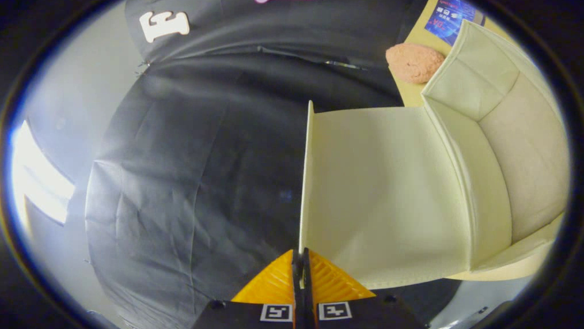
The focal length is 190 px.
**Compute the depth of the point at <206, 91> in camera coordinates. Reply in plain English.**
Roughly 63.9 centimeters from the viewpoint.

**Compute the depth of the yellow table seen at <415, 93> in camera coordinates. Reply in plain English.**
Roughly 45.1 centimeters from the viewpoint.

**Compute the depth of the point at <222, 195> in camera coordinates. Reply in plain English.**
Roughly 52.7 centimeters from the viewpoint.

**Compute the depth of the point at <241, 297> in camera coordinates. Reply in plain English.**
Roughly 7.4 centimeters from the viewpoint.

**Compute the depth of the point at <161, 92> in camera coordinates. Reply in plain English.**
Roughly 65.5 centimeters from the viewpoint.

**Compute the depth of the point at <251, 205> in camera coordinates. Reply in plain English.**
Roughly 51.6 centimeters from the viewpoint.

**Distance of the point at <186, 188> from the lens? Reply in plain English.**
Approximately 53.5 centimeters.

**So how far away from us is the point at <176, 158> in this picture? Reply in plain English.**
Approximately 56.4 centimeters.

